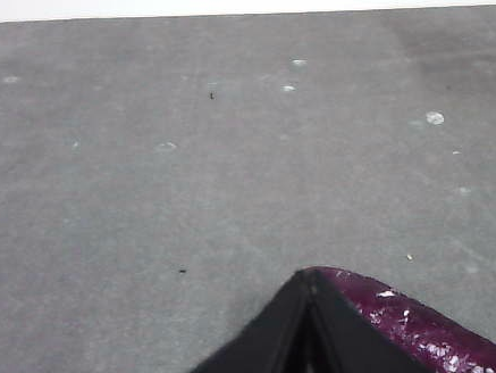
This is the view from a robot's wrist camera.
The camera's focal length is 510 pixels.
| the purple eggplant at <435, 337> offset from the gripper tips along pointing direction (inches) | 2.7 |
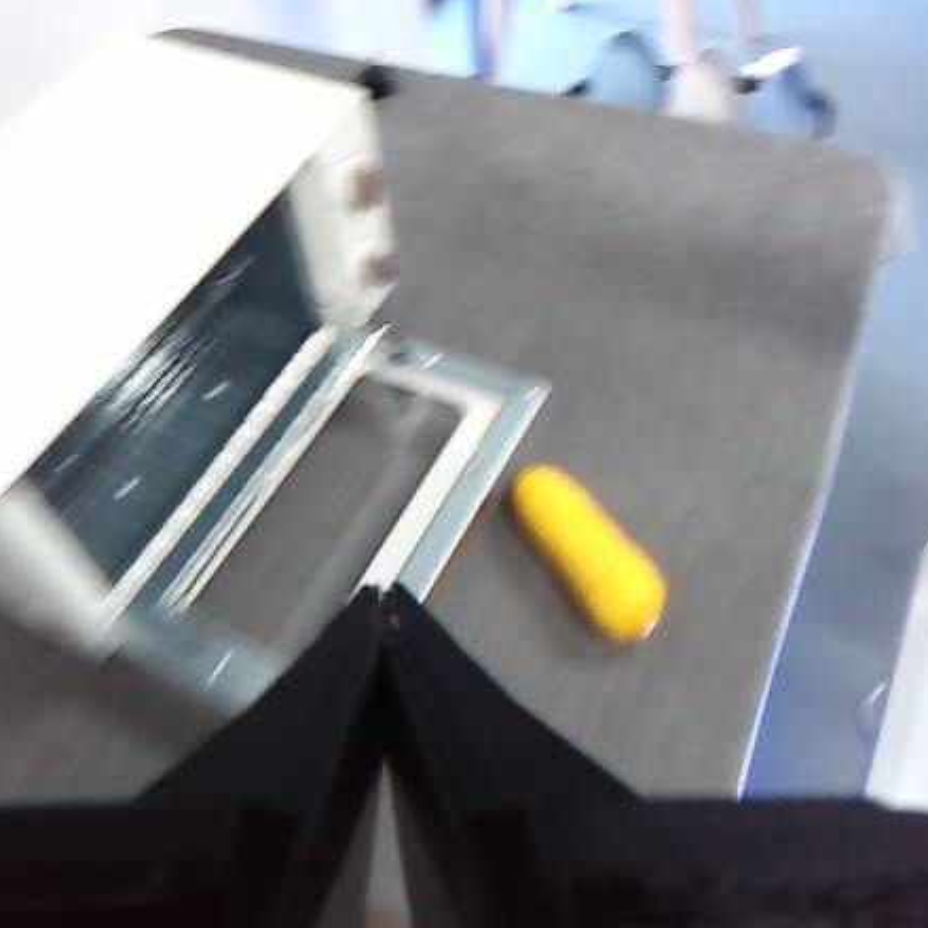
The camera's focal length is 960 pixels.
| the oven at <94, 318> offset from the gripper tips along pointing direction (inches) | 15.7 |
